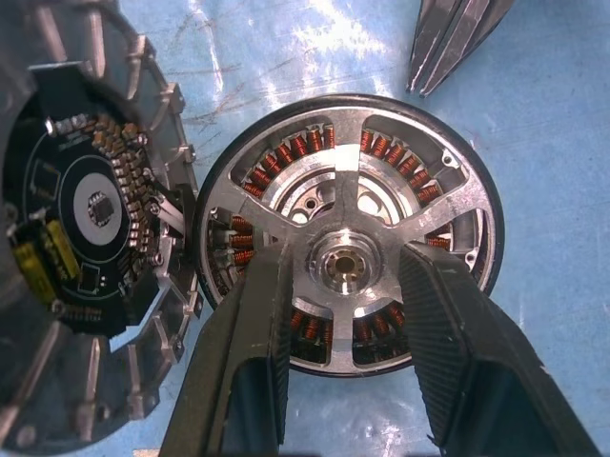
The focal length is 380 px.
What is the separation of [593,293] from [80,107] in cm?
18.0

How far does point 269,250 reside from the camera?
9.7 cm

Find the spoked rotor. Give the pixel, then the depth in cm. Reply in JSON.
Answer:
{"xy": [349, 234], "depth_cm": 10.8}

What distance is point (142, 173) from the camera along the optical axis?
9.5cm

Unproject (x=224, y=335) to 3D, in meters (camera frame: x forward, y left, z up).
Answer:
(0.070, 0.015, -0.020)

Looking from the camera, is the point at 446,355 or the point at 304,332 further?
the point at 304,332

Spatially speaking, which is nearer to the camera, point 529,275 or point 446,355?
point 446,355

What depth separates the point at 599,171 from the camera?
0.147 meters

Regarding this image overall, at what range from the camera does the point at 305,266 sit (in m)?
0.112

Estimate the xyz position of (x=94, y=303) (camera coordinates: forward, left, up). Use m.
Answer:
(0.079, 0.044, -0.015)

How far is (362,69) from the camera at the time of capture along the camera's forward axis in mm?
152

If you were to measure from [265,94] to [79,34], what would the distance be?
0.087 meters

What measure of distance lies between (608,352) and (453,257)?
4.34 inches

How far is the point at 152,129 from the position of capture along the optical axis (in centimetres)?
9.6

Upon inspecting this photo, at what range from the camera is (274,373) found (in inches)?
2.56

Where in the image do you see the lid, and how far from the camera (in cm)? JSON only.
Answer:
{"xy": [87, 228], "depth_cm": 7.9}

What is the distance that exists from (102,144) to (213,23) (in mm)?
100

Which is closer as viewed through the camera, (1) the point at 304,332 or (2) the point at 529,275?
(1) the point at 304,332

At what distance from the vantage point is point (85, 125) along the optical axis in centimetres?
7.8
